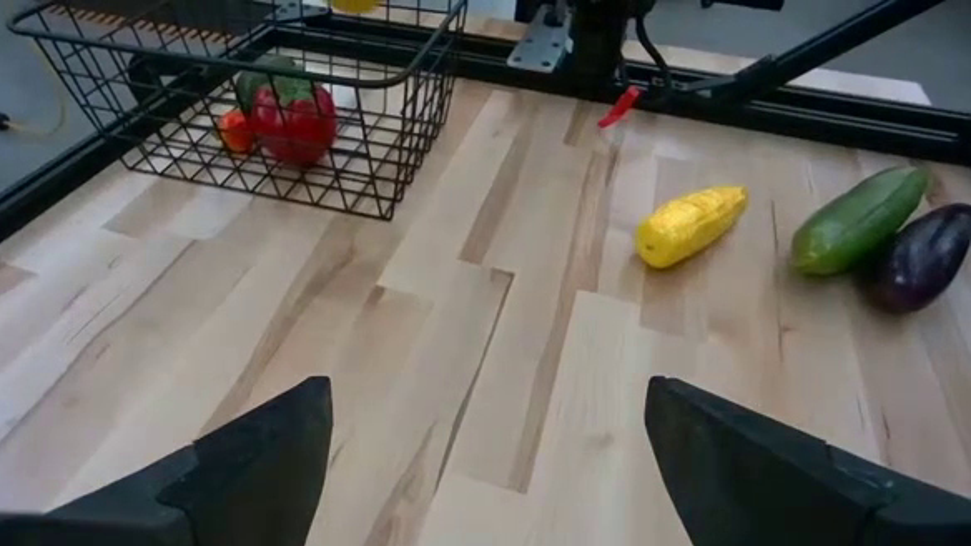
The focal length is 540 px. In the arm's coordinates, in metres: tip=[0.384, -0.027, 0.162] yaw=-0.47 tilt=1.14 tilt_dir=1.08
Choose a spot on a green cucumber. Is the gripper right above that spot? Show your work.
Green cucumber: pixel (862, 217)
Going straight down, the gripper lands: below the picture
Offset right in the picture ≈ 0.290 m
Offset up in the picture ≈ 0.246 m
Picture right, in the arm's axes = (cos(yaw), sin(yaw)) = (cos(-0.47), sin(-0.47)) = (0.892, -0.453)
Picture up, in the arm's axes = (-sin(yaw), cos(yaw)) = (0.453, 0.892)
Move = offset right · picture right + offset up · picture up = 0.290 · (0.892, -0.453) + 0.246 · (0.453, 0.892) = (0.370, 0.088) m
New position = tip + move = (0.384, -0.027) + (0.370, 0.088) = (0.754, 0.061) m
Distance to move = √(0.370² + 0.088²) = 0.380 m
Lined up (within 0.02 m)? 0.380 ≥ 0.02, so no
